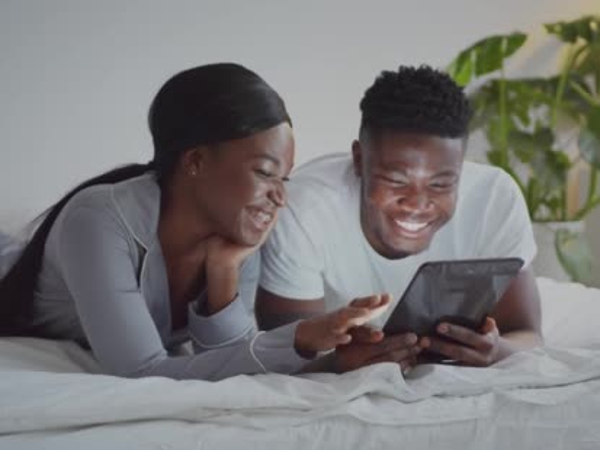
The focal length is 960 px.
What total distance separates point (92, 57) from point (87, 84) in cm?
9

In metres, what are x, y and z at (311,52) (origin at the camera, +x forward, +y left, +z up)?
(3.40, -0.04, 0.61)

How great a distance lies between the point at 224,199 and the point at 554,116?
2622 millimetres

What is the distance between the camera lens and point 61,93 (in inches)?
120

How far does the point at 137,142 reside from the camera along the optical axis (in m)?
3.14

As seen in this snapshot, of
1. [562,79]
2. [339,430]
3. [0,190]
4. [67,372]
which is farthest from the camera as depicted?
[562,79]

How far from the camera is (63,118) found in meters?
3.04

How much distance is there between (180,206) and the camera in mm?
1466

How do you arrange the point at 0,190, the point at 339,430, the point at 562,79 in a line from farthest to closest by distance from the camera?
the point at 562,79 > the point at 0,190 > the point at 339,430

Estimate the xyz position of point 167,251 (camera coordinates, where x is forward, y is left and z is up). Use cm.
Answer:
(149, 21, -4)

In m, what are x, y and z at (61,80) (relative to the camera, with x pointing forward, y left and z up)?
(3.03, 0.75, 0.46)

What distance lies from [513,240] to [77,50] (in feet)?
6.14

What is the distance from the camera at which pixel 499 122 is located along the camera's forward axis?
12.2 feet

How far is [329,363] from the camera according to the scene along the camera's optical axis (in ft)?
4.56

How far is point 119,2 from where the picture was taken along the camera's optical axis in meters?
3.09

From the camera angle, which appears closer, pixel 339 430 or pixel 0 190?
pixel 339 430

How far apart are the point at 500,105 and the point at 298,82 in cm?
85

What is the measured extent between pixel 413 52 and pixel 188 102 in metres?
2.35

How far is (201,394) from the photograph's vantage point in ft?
3.79

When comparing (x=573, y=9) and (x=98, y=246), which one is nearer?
(x=98, y=246)

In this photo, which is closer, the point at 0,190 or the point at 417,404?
the point at 417,404

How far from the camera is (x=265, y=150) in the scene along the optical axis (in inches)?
55.5

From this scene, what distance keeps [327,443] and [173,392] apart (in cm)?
20
